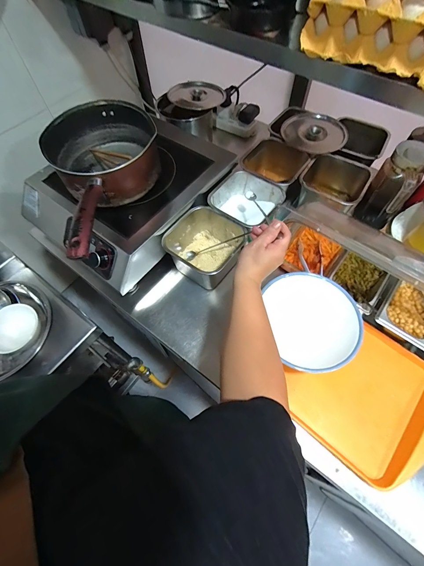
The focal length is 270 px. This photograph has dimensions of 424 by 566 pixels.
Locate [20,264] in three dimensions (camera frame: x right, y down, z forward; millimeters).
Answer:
(-513, -49, 728)

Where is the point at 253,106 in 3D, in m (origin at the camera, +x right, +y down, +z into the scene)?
(0.137, -0.587, 0.905)

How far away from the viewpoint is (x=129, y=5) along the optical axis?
0.601 meters

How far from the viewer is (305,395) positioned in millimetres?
538

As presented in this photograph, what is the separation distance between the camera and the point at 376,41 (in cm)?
40.7

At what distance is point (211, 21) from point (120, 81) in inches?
31.39

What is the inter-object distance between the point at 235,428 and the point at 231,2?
26.34 inches

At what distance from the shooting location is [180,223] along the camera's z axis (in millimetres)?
618

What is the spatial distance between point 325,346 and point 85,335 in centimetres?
53.1

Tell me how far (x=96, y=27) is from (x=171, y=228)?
81.5cm

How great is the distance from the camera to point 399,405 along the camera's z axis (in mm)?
512

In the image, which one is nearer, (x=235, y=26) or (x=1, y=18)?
(x=235, y=26)

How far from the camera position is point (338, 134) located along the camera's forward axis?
0.720 m

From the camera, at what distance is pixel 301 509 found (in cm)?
22.7

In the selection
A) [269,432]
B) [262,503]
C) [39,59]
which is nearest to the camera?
[262,503]

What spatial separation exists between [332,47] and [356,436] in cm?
66.6

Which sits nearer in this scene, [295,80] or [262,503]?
[262,503]

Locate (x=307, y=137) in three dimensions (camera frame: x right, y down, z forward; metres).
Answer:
(0.262, -0.399, 0.746)

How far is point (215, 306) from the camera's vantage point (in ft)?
2.045

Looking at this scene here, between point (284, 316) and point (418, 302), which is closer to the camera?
point (284, 316)

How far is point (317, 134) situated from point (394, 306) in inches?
19.42

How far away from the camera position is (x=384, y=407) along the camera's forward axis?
51.4 cm

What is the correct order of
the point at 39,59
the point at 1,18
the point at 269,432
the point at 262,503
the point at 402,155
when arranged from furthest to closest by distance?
1. the point at 39,59
2. the point at 1,18
3. the point at 402,155
4. the point at 269,432
5. the point at 262,503
